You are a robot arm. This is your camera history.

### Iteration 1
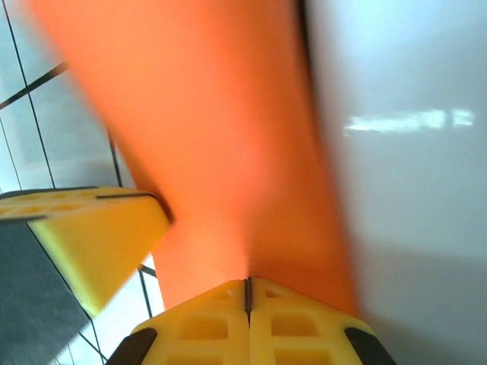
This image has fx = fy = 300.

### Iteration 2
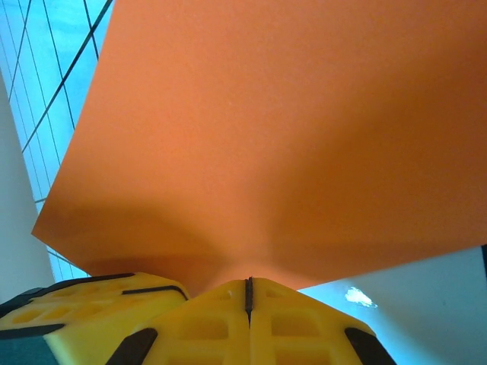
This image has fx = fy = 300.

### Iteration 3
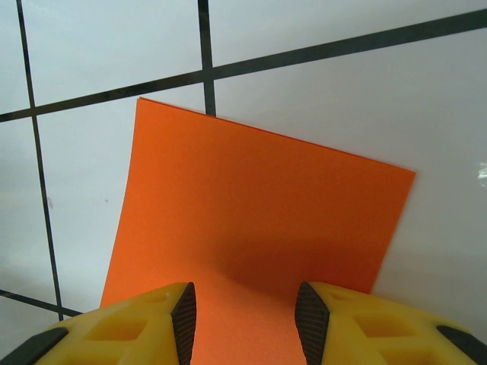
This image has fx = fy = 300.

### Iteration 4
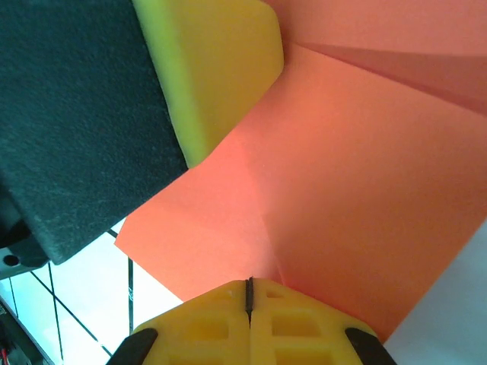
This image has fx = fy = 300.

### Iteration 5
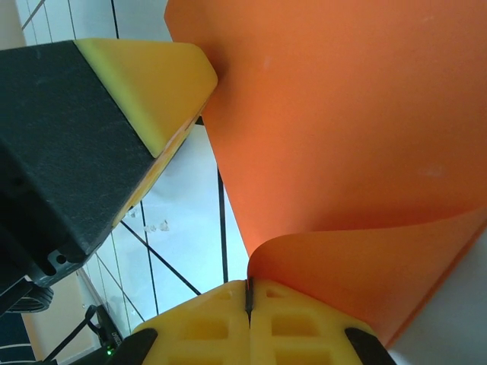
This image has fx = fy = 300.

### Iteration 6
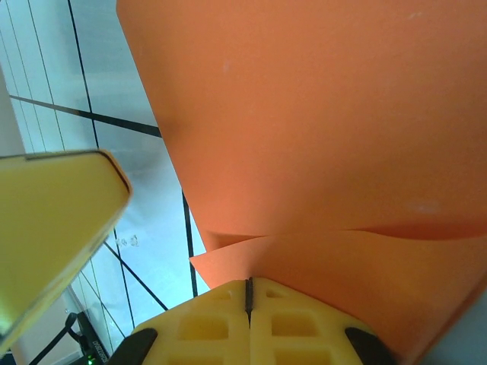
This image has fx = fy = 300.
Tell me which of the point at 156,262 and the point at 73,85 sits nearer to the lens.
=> the point at 156,262
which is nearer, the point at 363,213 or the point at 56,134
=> the point at 363,213
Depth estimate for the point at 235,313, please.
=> approx. 0.070 m
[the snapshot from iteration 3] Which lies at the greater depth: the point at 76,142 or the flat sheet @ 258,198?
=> the point at 76,142
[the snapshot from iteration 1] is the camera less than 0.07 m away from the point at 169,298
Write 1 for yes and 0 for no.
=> 0
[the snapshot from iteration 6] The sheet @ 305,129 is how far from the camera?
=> approx. 0.066 m
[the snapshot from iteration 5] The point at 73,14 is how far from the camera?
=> approx. 0.239 m
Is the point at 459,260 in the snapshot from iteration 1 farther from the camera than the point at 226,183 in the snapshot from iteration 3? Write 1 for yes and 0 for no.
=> 0
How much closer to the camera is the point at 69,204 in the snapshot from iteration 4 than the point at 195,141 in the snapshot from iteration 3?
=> 0.049 m
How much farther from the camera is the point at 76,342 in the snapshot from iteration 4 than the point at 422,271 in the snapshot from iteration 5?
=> 0.166 m
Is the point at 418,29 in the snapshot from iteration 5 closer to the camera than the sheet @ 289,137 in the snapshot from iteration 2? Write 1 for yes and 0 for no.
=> 1
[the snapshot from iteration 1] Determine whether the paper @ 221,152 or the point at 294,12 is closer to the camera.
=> the point at 294,12
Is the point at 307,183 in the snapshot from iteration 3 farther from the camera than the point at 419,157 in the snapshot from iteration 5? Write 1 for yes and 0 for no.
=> 1
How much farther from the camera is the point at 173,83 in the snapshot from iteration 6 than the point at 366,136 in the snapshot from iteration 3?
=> 0.022 m
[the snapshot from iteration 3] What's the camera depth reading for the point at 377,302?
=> approx. 0.073 m
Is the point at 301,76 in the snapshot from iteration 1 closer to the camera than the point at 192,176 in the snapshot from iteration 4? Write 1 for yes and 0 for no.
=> 1
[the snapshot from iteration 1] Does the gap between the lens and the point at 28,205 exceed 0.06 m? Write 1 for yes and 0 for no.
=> 1
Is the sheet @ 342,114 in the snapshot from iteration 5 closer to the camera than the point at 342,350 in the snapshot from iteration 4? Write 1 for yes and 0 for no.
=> 0
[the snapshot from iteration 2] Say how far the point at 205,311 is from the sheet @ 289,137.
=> approx. 0.056 m
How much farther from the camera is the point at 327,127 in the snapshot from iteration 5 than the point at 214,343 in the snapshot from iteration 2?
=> 0.024 m
